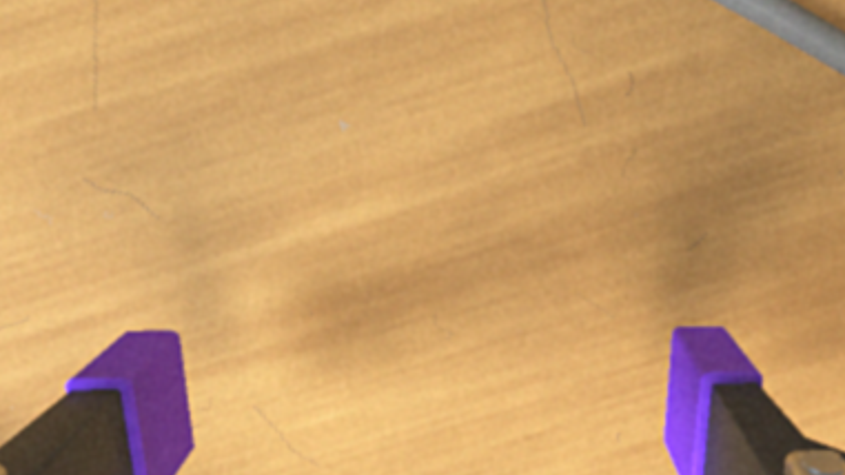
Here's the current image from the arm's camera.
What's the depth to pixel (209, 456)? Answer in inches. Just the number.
6.0
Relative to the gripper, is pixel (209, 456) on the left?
Yep
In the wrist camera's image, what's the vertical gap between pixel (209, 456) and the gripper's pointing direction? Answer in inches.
down 1.0
